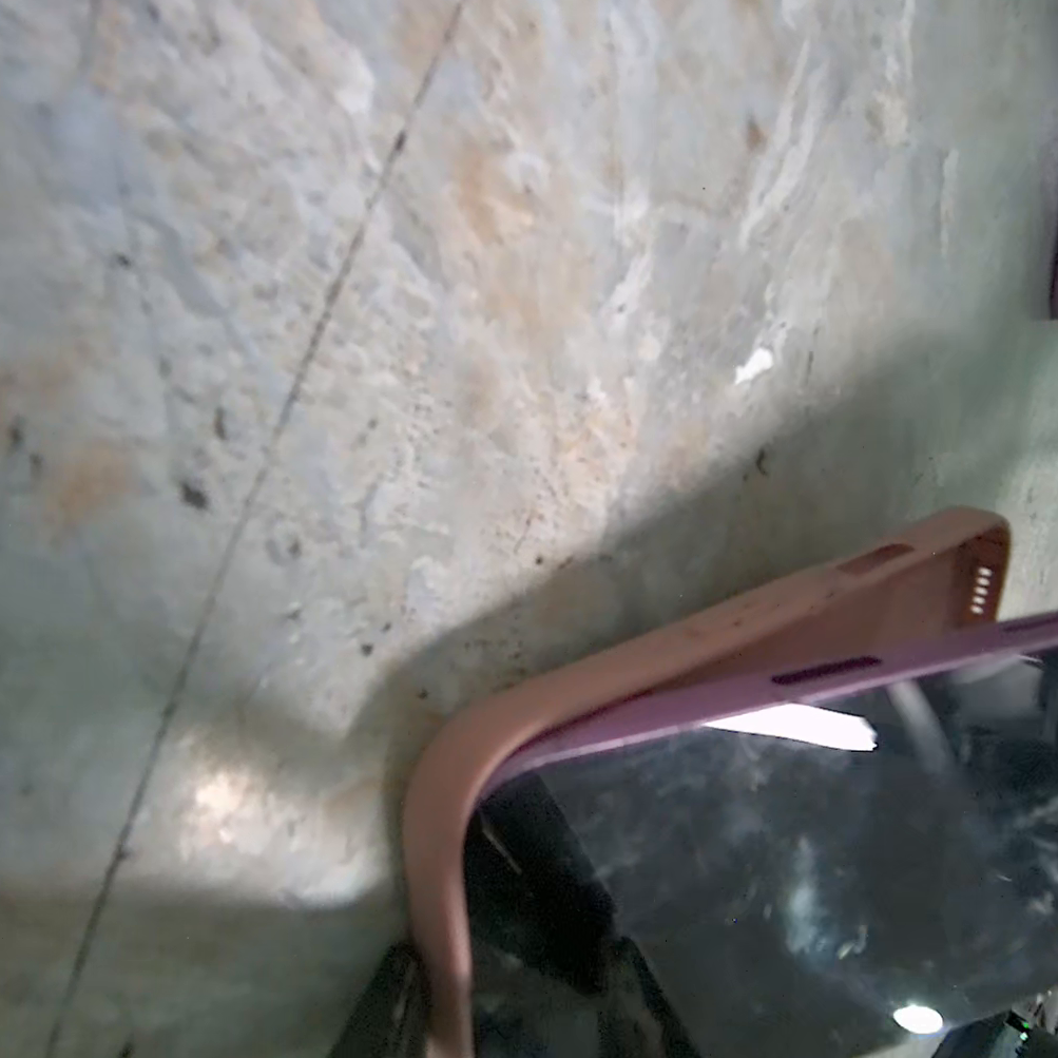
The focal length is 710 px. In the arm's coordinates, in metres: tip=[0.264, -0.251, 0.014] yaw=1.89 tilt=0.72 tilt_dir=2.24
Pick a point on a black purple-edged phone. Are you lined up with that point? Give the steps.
Black purple-edged phone: at (825, 843)
Where the gripper would land if lowered straight down: (500, 975)
Error right in the image ≈ 0.044 m
Error up in the image ≈ 0.010 m
Image right, in the arm's axes = (cos(yaw), sin(yaw)) = (cos(1.89), sin(1.89)) = (-0.314, 0.949)
Image up, in the arm's axes = (-sin(yaw), cos(yaw)) = (-0.949, -0.314)
Move = error right · image right + error up · image up = 0.044 · (-0.314, 0.949) + 0.010 · (-0.949, -0.314) = (-0.023, 0.039) m
Target = tip + move = (0.264, -0.251) + (-0.023, 0.039) = (0.241, -0.212) m
Distance to move = √((-0.023)² + 0.039²) = 0.045 m
Lined up (within 0.02 m)? 0.045 ≥ 0.02, so no
